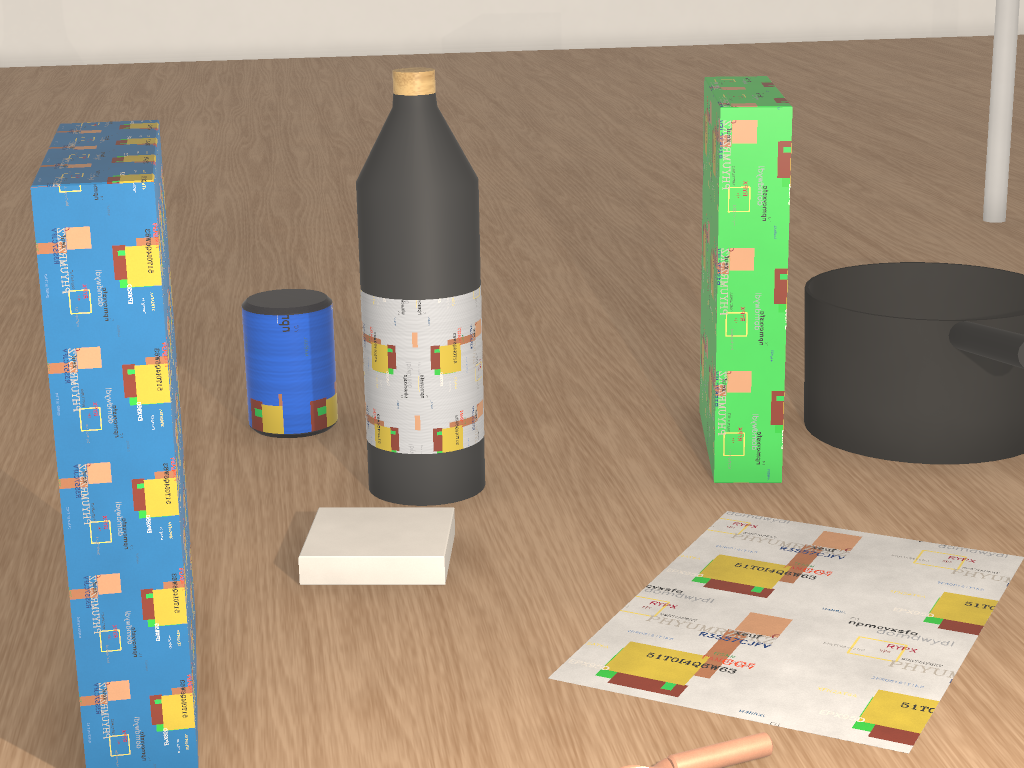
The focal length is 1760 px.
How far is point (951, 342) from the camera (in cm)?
132.4
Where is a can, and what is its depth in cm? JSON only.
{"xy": [290, 362], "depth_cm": 142.5}
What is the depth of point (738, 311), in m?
1.288
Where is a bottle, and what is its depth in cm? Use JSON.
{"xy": [421, 305], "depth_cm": 124.8}
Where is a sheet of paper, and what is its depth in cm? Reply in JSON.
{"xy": [801, 628], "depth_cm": 107.6}
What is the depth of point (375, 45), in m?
4.250
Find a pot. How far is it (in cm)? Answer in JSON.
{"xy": [916, 363], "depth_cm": 133.8}
